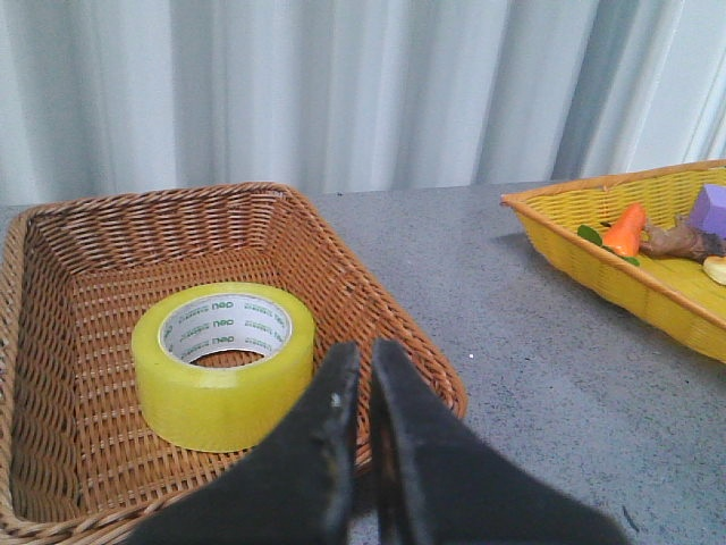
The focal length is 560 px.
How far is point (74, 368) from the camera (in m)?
0.370
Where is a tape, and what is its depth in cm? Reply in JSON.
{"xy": [212, 409], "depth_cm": 30.4}
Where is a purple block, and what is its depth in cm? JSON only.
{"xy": [707, 216], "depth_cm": 61.0}
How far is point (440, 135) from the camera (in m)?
0.755
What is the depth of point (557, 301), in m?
0.523
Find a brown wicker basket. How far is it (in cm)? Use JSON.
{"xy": [89, 261], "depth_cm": 46.9}
